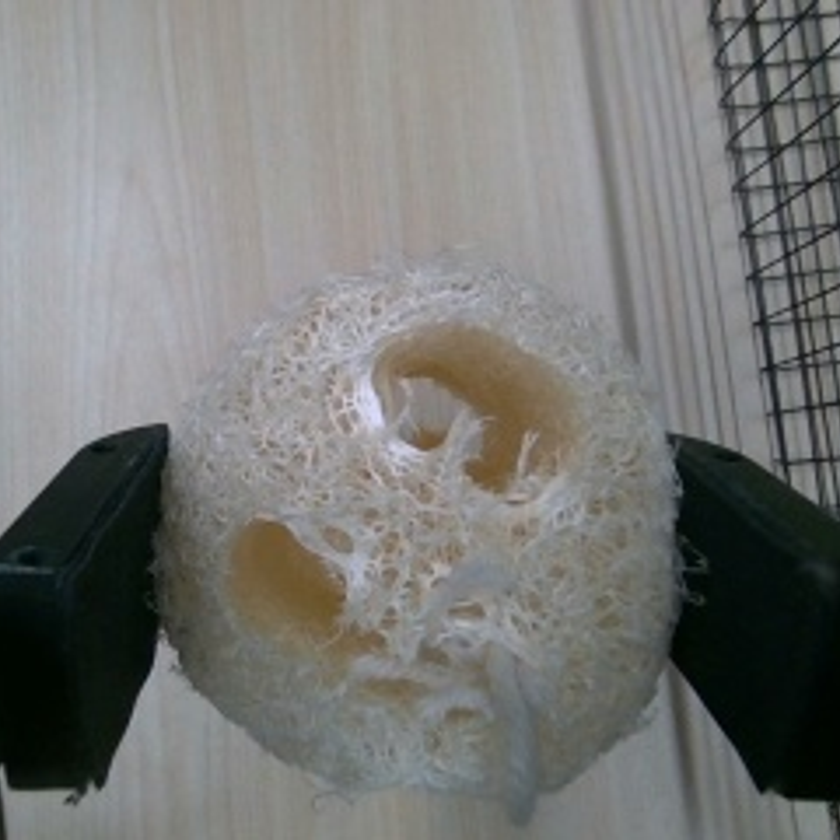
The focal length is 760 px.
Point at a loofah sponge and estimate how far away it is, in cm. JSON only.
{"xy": [418, 582], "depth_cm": 6.9}
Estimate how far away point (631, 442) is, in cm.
7.2
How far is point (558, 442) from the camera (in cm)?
7.2
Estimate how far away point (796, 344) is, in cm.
21.5
